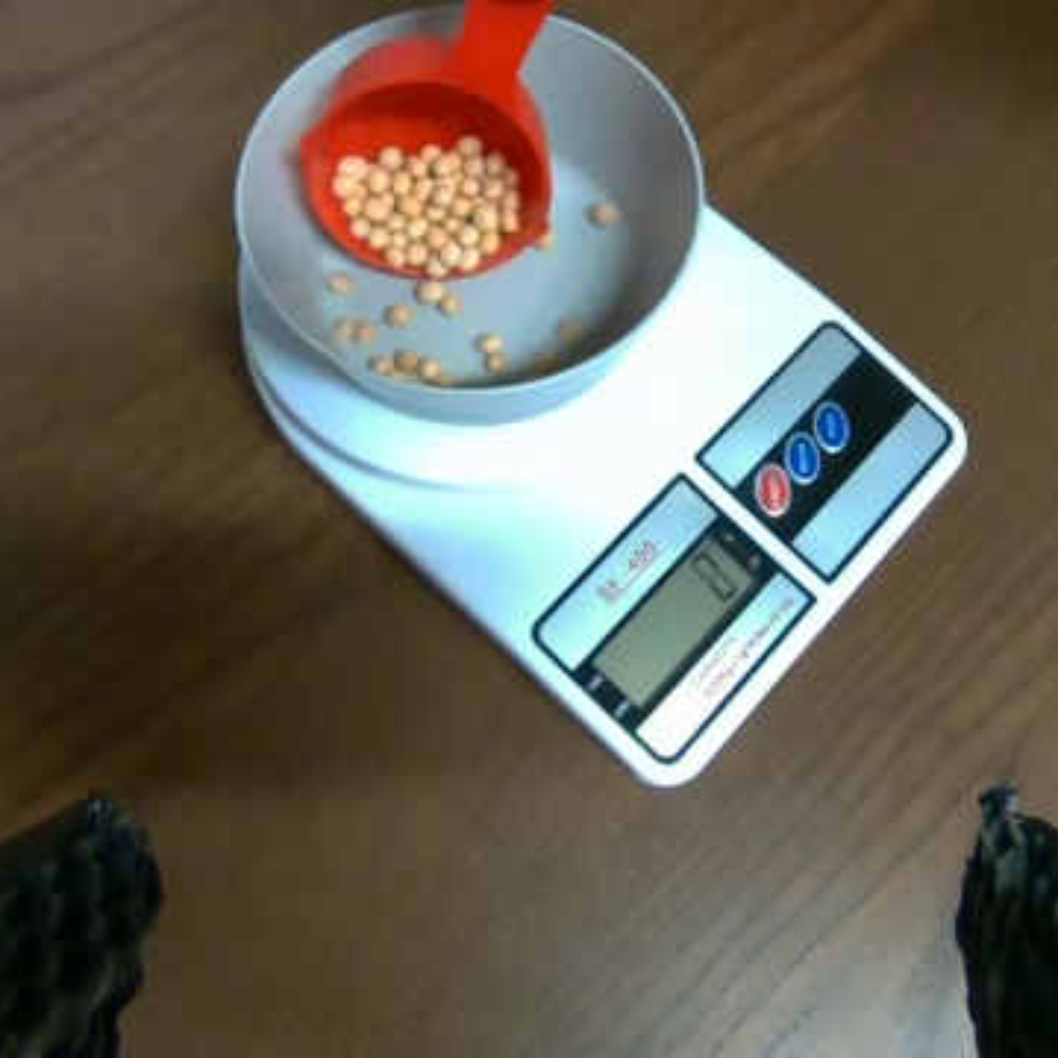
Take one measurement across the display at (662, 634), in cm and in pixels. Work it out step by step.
Physical span ≈ 5.1 cm
Edge pixels: (617, 682), (734, 559)
Span in the image = √((734 - 617)² + (682 - 559)²) = 170 px
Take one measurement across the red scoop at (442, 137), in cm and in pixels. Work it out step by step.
Physical span ≈ 6.3 cm
Edge pixels: (307, 135), (545, 139)
Span in the image = √((545 - 307)² + (139 - 135)²) = 238 px
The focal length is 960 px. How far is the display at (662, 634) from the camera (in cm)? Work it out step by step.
Distance = focal length · physical span / span in the image = 960 · 5.1 / 170 = 28.8 cm
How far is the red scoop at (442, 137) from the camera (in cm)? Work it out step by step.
Distance = focal length · physical span / span in the image = 960 · 6.3 / 238 = 25.4 cm
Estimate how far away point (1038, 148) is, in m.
0.36
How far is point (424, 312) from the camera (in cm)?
27.8
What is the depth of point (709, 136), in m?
0.35
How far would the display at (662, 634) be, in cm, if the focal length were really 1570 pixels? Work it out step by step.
Distance = focal length · physical span / span in the image = 1570 · 5.1 / 170 = 47.1 cm
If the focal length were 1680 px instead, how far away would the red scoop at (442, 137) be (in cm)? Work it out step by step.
Distance = focal length · physical span / span in the image = 1680 · 6.3 / 238 = 44.5 cm
